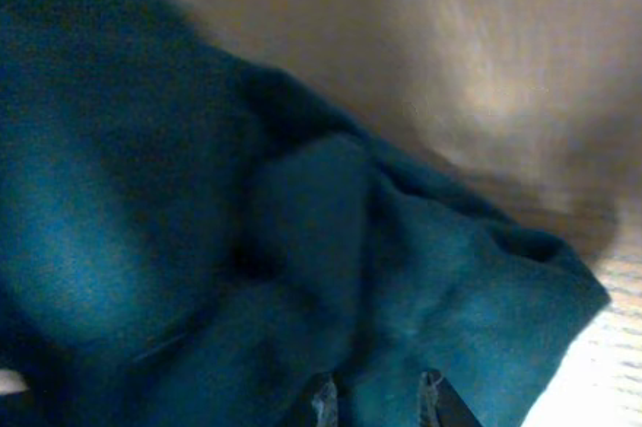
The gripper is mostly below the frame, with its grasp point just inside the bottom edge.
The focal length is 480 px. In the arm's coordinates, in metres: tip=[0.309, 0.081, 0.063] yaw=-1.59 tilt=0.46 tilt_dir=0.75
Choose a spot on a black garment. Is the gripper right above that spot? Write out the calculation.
Black garment: pixel (210, 251)
Where the gripper would land: (436, 327)
Offset right in the image ≈ -0.065 m
Offset up in the image ≈ 0.025 m
Image right, in the arm's axes = (cos(yaw), sin(yaw)) = (cos(-1.59), sin(-1.59)) = (-0.019, -1.000)
Image up, in the arm's axes = (-sin(yaw), cos(yaw)) = (1.000, -0.019)
Move = offset right * image right + offset up * image up = -0.065 * (-0.019, -1.000) + 0.025 * (1.000, -0.019) = (0.026, 0.065) m
Target = tip + move = (0.309, 0.081) + (0.026, 0.065) = (0.335, 0.146) m
Length of the move = sqrt(0.026^2 + 0.065^2) = 0.070 m
Lined up (within 0.02 m)? 0.070 >= 0.02, so no
